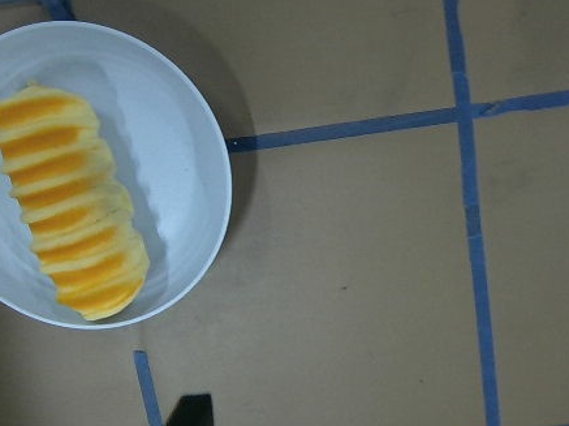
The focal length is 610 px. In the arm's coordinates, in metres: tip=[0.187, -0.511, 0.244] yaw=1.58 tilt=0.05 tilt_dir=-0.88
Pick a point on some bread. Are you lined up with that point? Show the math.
Bread: at (57, 163)
Spot straight below the gripper: (380, 218)
Gap right in the picture: about -0.195 m
Gap up in the picture: about 0.047 m
Picture right, in the arm's axes = (cos(yaw), sin(yaw)) = (cos(1.58), sin(1.58)) = (-0.009, 1.000)
Picture up, in the arm's axes = (-sin(yaw), cos(yaw)) = (-1.000, -0.009)
Move = gap right * picture right + gap up * picture up = -0.195 * (-0.009, 1.000) + 0.047 * (-1.000, -0.009) = (-0.045, -0.195) m
New position = tip + move = (0.187, -0.511) + (-0.045, -0.195) = (0.142, -0.706) m
Distance to move = sqrt((-0.045)^2 + (-0.195)^2) = 0.200 m
Lined up (within 0.02 m)? 0.200 >= 0.02, so no
